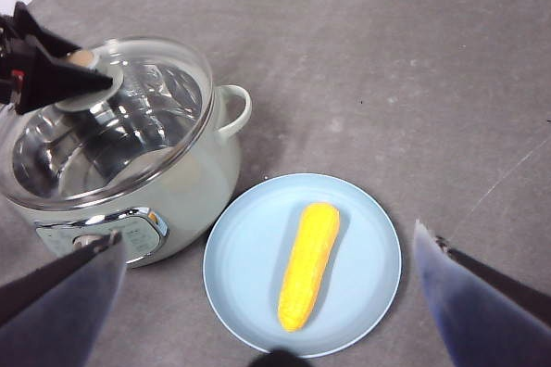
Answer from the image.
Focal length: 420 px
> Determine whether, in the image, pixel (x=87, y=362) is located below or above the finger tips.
below
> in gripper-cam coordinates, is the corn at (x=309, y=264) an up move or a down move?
down
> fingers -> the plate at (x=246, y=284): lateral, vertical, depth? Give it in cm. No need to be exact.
left 3 centimeters, down 20 centimeters and forward 24 centimeters
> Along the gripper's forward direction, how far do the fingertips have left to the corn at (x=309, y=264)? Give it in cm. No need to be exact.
about 22 centimeters
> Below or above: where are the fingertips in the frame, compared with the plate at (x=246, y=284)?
above
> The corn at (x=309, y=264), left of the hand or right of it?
right
